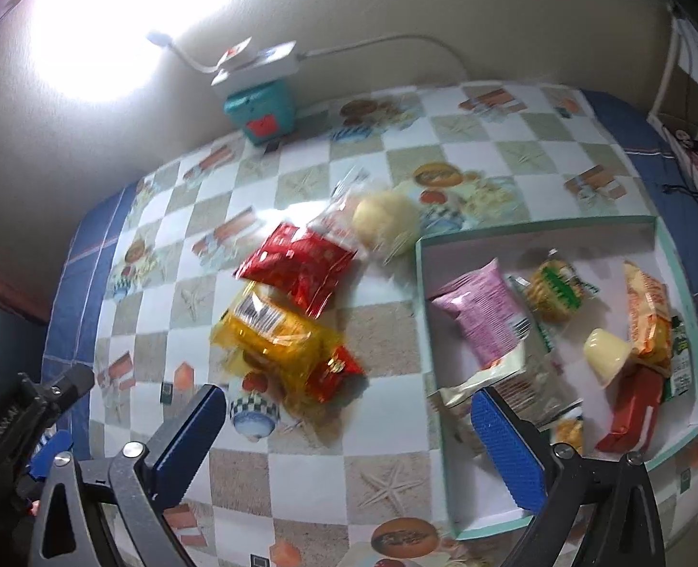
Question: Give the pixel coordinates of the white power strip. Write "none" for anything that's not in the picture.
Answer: (257, 61)

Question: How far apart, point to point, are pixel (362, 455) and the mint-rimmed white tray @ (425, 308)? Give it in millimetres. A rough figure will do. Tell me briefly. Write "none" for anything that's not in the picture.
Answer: The direct distance between pixel (362, 455) and the mint-rimmed white tray @ (425, 308) works out to 124 mm.

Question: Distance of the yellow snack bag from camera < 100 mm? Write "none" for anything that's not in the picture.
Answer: No

